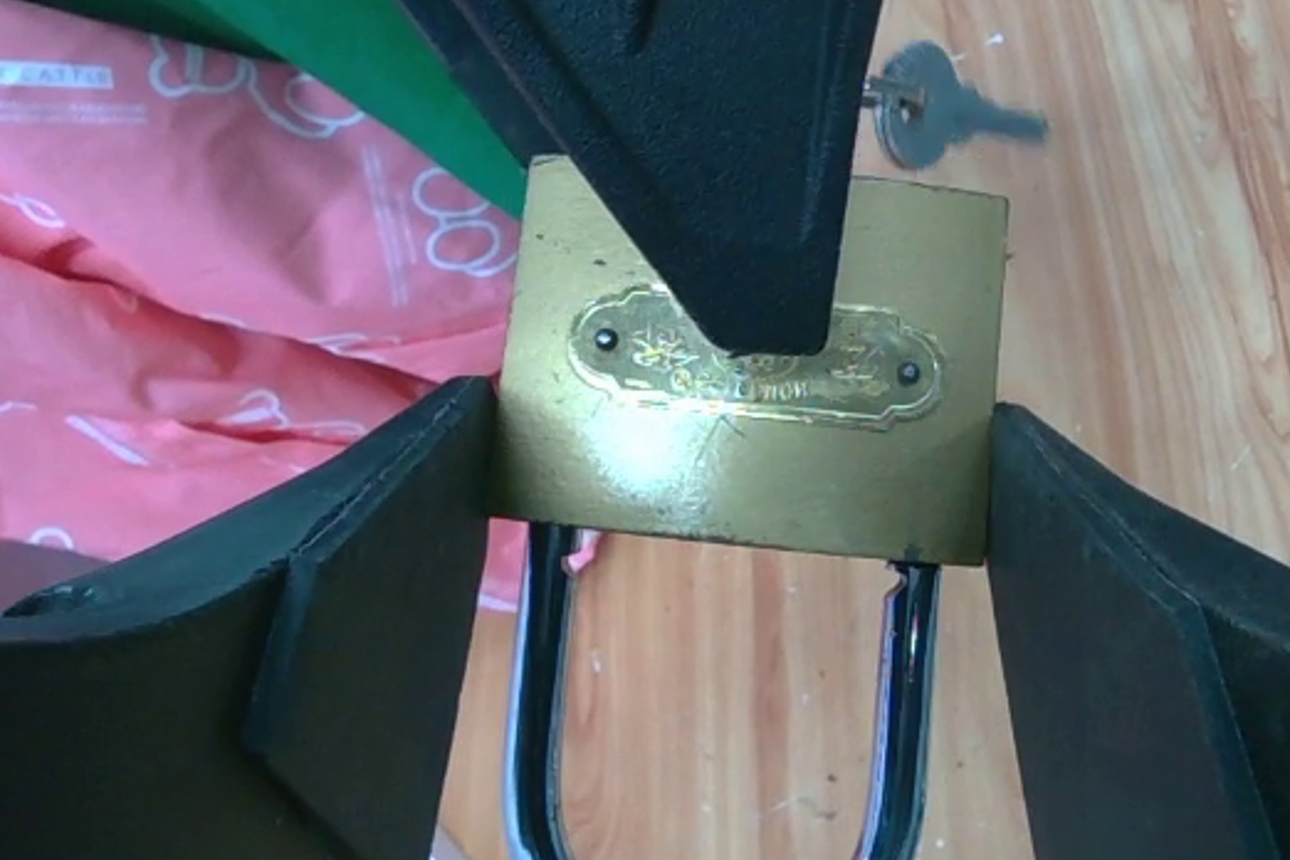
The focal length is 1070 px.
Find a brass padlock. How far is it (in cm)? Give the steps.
Position in the image: (670, 438)
Edge pixels: (509, 338), (994, 379)
Apparent span = √((994 − 509)² + (379 − 338)²) = 487 px
Real span ≈ 6.4 cm
Depth = focal length × real span / apparent span = 1070 × 6.4 / 487 = 14.1 cm
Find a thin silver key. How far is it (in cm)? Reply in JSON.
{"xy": [932, 114], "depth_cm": 45.0}
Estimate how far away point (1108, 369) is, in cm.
36.6
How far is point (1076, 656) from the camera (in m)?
0.102
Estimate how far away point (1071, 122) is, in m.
0.411
